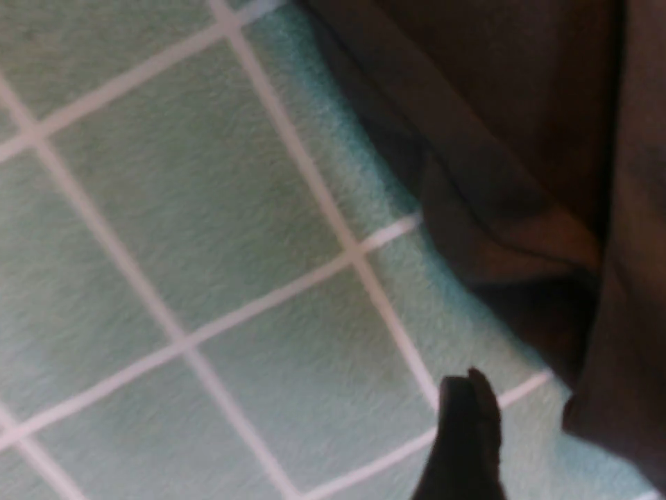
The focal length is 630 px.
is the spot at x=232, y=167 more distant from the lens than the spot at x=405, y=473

no

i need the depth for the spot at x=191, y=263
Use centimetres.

14.2cm

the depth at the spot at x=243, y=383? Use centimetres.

15.2cm

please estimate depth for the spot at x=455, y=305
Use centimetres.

14.9cm

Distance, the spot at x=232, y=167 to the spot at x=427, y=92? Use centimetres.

4.4cm

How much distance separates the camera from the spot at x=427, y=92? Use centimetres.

13.2cm

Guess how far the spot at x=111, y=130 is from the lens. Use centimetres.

13.2cm

